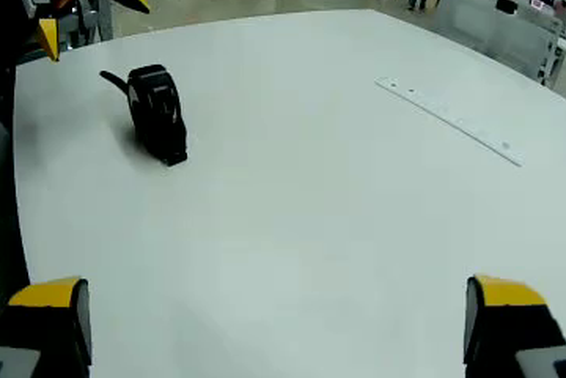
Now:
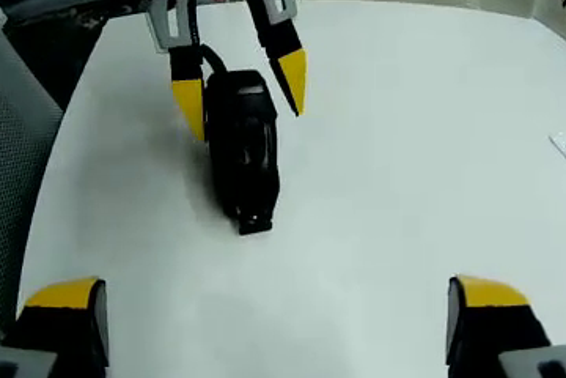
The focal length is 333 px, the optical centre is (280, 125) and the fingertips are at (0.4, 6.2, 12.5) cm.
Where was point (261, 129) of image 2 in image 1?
[170, 92]
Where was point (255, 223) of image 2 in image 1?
[178, 156]
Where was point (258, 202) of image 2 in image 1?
[176, 141]
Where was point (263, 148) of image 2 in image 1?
[173, 104]
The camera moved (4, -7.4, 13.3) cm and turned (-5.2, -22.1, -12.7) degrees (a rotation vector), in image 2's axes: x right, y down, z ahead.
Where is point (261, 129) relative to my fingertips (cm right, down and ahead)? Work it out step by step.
Same point in image 1: (170, 92)
Lens distortion: small
Without the rotation = (170, 92) rotated by (5.2, 22.1, 12.7) degrees = (314, 54)
Parallax in y = 54 - 129 = -75 px
Pixels from centre = 54 - 125 = -71 px
Depth = (focal length * move down - pixels from centre * move ahead) / parallax = (333 * (-7.4) - (-71) * 13.3) / (-75) = (-2464.2 - (-944.3)) / (-75) = -1519.9 / (-75) = 20.3 cm
Right of the camera = (x - centre x) * depth / focal length = (261 - 280) * 20.3 / 333 = -1.2 cm
Down from the camera = (y - centre y) * depth / focal length = (129 - 125) * 20.3 / 333 = 0.2 cm
From the fingertips = (right, down, depth) - fingertips = (-1.2, 0.2, 20.3) - (0.4, 6.2, 12.5) = (-1.6, -6.0, 7.8) cm
Between the fingers? no
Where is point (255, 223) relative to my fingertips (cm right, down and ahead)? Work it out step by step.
Same point in image 1: (178, 156)
Lens distortion: small
Without the rotation = (178, 156) rotated by (5.2, 22.1, 12.7) degrees = (308, 117)
Parallax in y = 117 - 223 = -106 px
Pixels from centre = 117 - 125 = -8 px
Depth = (focal length * move down - pixels from centre * move ahead) / parallax = (333 * (-7.4) - (-8) * 13.3) / (-106) = (-2464.2 - (-106.4)) / (-106) = -2357.8 / (-106) = 22.2 cm
Right of the camera ~ -1.7 cm
Down from the camera ~ 6.8 cm
From the fingertips = (right, down, depth) - fingertips = (-1.7, 6.8, 22.2) - (0.4, 6.2, 12.5) = (-2.1, 0.6, 9.7) cm
Between the fingers? no
